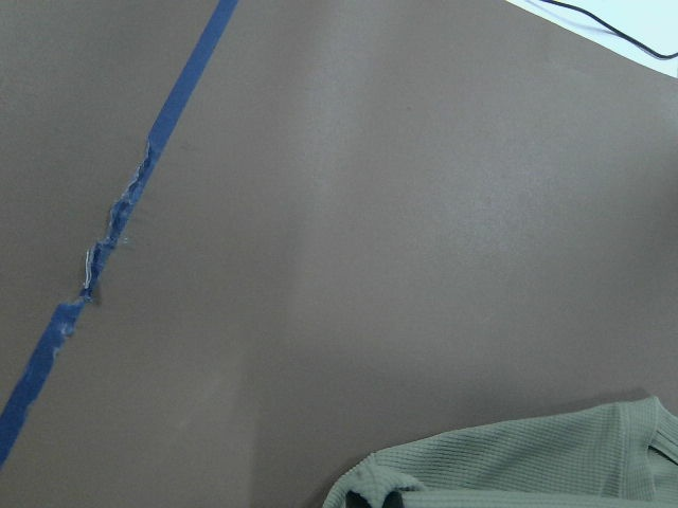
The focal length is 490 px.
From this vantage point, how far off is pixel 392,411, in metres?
About 0.243 m
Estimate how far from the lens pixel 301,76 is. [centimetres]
About 28.6 cm
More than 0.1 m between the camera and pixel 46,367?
Yes
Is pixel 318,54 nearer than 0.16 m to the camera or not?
No
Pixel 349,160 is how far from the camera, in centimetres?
About 27.8 cm
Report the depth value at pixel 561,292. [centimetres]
About 28.6 cm
